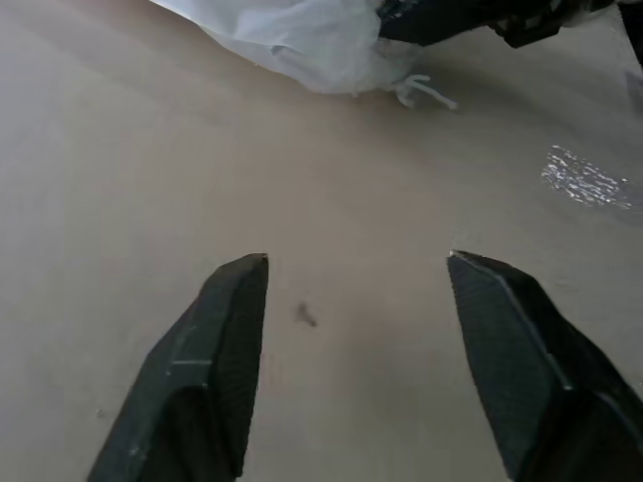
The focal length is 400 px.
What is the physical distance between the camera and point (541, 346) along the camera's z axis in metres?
0.062

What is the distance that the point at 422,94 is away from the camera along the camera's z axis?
0.218m

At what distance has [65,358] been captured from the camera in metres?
0.117

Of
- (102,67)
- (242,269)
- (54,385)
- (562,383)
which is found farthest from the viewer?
(102,67)

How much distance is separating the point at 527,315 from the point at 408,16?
15.6cm

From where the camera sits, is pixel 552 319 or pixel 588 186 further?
pixel 588 186

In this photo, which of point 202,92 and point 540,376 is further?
point 202,92

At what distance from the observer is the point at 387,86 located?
0.201m

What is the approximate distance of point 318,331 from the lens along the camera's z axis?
0.364 ft

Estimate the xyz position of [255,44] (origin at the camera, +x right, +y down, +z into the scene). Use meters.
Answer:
(-0.030, -0.089, 0.178)

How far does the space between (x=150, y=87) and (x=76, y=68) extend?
36 millimetres

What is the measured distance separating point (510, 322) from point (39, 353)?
0.127 meters

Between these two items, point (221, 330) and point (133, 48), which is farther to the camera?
point (133, 48)

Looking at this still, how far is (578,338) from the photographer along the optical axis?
64 millimetres

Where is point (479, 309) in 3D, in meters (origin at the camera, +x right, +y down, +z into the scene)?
(0.034, 0.014, 0.085)

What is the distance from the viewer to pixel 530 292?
0.072 meters

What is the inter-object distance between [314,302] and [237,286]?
5.0 cm

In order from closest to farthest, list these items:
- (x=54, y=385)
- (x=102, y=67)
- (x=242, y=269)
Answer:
(x=242, y=269), (x=54, y=385), (x=102, y=67)

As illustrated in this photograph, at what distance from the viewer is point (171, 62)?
19.7 cm

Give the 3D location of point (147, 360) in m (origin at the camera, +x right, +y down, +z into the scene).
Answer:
(-0.029, 0.020, 0.065)

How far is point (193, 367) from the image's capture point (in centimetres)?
6.0

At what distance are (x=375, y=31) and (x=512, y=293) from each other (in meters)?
0.146

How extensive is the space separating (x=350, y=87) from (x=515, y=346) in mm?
153
